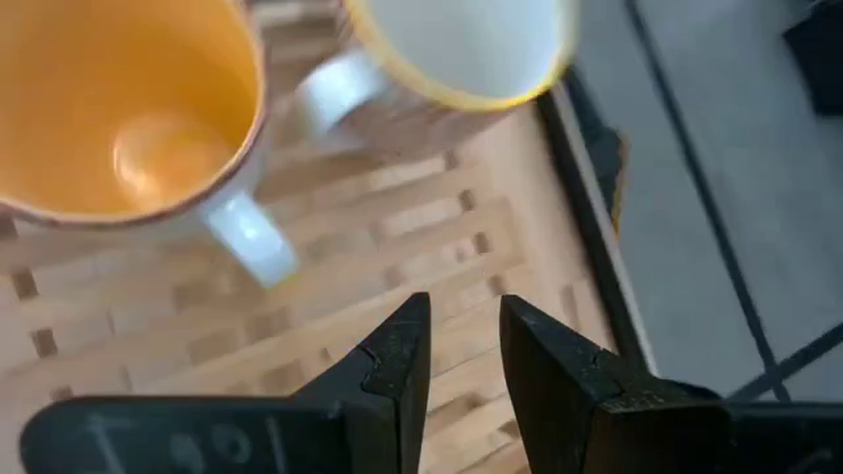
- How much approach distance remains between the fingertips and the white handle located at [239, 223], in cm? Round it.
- Roughly 3 cm ahead of the tips.
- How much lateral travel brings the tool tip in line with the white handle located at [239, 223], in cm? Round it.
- I'd say 7 cm to the left.
